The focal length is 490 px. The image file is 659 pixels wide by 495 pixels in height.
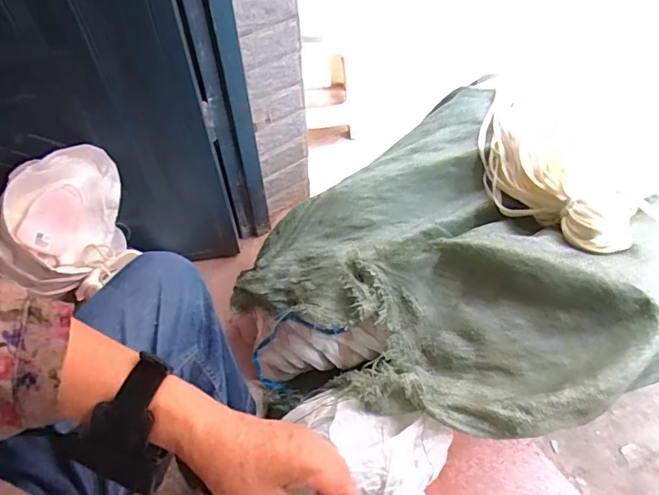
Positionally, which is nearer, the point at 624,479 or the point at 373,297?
the point at 373,297

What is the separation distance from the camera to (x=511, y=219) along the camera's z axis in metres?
0.796

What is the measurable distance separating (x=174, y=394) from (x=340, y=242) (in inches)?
21.30

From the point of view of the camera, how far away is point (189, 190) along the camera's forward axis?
89.3 centimetres

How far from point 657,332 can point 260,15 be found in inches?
29.10

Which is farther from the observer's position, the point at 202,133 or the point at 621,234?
the point at 202,133

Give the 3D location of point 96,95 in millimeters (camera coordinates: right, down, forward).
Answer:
(-345, -226, 720)

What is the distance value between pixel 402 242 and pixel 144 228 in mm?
494

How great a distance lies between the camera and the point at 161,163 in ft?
2.772

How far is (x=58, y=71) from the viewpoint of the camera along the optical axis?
26.84 inches

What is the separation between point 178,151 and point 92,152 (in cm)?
13.5

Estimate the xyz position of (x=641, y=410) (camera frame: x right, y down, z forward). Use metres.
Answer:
(0.590, 0.309, 0.921)

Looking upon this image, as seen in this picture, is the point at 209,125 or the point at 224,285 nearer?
the point at 209,125

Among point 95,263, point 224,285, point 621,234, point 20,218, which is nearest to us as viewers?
point 621,234

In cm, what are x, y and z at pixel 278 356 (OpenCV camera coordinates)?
(-8.9, 19.1, 85.2)

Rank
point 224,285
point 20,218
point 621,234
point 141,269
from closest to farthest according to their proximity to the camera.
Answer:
point 141,269, point 621,234, point 20,218, point 224,285

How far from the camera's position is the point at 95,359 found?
30.5cm

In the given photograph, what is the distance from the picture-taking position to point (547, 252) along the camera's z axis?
679mm

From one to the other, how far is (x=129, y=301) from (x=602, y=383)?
1.801ft

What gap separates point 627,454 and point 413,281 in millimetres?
520

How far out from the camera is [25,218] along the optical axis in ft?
2.486

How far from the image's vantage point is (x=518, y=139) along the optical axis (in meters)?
0.771

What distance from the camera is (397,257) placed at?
77.4 cm
